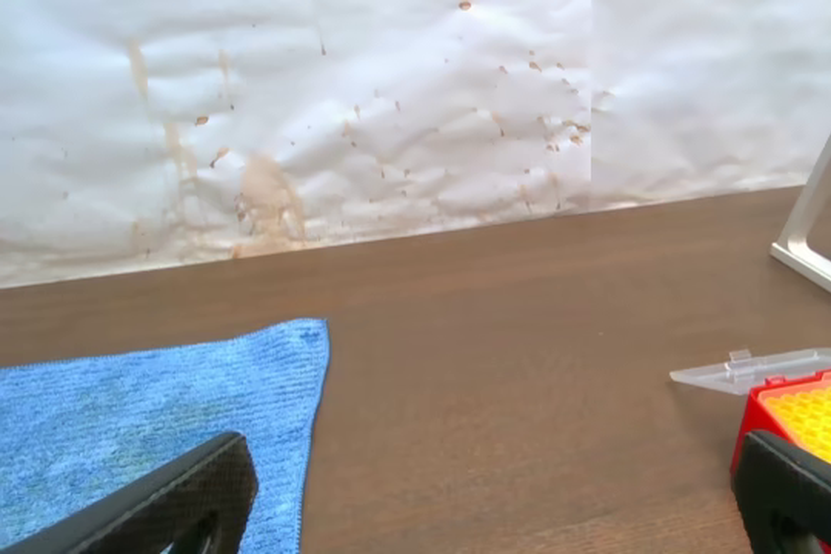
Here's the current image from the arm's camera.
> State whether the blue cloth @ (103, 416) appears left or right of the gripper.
left
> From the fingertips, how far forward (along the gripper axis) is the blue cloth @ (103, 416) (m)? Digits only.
0.186
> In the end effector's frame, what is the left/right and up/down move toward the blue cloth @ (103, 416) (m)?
left: 0.286, down: 0.174
